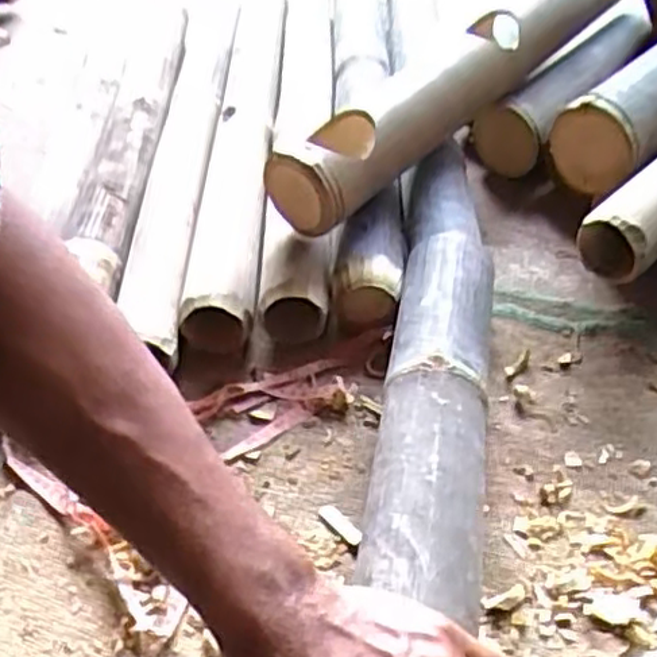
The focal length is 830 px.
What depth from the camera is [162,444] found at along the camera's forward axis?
362mm

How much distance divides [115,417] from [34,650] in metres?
0.252

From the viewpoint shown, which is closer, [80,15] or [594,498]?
[594,498]

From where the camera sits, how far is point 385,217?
2.292ft

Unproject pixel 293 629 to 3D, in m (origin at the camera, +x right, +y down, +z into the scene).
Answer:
(-0.015, 0.132, 0.357)

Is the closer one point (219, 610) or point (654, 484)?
point (219, 610)

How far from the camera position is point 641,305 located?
663 millimetres

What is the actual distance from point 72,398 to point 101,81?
0.649 meters

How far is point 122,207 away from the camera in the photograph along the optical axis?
2.528 ft

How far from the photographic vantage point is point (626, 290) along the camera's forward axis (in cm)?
67.0

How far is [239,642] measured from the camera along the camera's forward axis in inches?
14.19

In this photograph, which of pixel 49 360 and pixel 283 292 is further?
pixel 283 292

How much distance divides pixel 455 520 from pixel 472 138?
1.458ft

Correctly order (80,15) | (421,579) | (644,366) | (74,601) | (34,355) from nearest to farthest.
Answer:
(34,355)
(421,579)
(74,601)
(644,366)
(80,15)

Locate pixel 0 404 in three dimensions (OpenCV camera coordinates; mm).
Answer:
(-139, 32, 357)

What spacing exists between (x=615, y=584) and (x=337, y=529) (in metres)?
0.182

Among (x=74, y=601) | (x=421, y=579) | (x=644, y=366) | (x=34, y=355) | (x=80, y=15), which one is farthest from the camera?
(x=80, y=15)

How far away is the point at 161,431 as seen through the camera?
1.191 ft

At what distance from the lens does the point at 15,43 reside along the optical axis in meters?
1.143

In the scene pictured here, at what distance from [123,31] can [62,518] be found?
0.674 metres

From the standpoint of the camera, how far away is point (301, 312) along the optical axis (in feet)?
2.138

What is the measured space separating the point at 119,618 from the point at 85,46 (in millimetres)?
775

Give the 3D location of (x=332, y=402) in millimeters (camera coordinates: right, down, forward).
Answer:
(3, 57, 628)
